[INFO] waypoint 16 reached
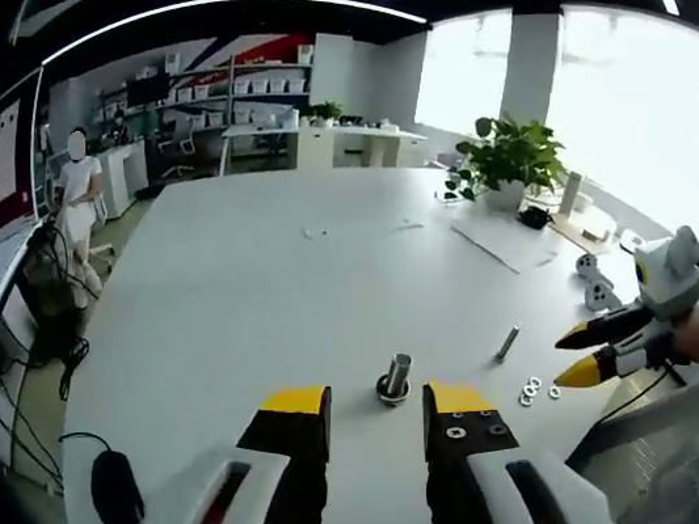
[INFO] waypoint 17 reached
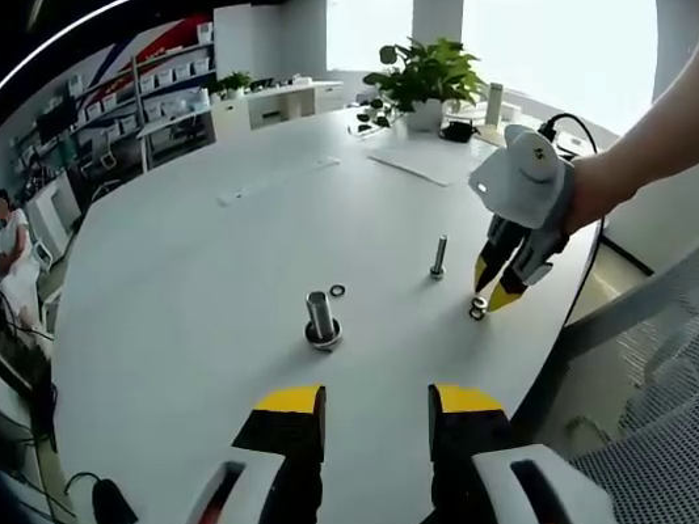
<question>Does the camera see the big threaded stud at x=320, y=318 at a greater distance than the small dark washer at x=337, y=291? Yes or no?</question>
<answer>No</answer>
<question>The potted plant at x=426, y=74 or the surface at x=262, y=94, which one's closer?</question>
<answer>The potted plant at x=426, y=74</answer>
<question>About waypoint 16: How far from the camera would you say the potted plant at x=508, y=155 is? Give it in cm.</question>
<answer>Around 76.0 centimetres</answer>
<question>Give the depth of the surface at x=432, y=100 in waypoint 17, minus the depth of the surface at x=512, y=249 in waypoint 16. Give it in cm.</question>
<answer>15.1 centimetres</answer>
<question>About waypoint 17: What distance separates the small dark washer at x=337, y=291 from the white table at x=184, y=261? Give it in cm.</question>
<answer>Around 26.8 centimetres</answer>
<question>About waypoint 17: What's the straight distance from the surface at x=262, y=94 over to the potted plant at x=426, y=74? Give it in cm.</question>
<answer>Around 267.8 centimetres</answer>
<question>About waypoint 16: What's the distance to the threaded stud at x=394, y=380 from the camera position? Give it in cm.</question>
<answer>Around 25.4 centimetres</answer>
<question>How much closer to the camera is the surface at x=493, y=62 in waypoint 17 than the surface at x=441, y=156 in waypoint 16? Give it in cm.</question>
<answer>114.1 centimetres</answer>
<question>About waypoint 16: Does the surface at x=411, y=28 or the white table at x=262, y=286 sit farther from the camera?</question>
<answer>The surface at x=411, y=28</answer>
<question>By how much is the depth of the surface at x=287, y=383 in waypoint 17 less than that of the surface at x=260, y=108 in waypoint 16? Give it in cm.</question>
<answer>410.9 centimetres</answer>
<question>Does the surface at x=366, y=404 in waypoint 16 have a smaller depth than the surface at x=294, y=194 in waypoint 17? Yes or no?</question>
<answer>Yes</answer>
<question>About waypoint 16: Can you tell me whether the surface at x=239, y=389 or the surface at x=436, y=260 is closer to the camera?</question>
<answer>The surface at x=239, y=389</answer>
